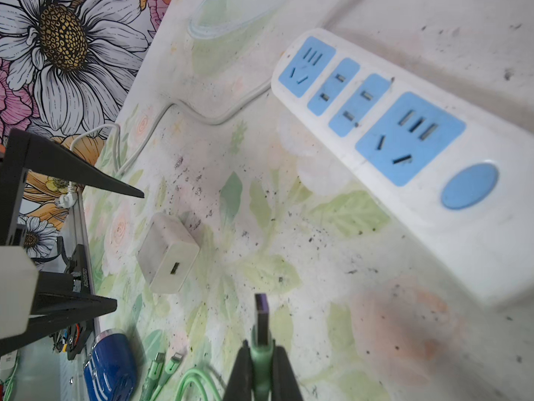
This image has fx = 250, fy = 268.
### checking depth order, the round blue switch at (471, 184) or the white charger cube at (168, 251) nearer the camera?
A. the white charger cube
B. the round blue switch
B

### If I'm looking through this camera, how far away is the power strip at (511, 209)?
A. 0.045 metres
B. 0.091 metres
B

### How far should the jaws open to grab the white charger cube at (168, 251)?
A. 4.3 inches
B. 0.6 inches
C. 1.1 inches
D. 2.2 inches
D

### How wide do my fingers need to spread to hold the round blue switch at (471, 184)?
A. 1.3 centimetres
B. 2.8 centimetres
A

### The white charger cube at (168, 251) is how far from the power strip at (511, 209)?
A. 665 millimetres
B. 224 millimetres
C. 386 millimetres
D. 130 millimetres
B

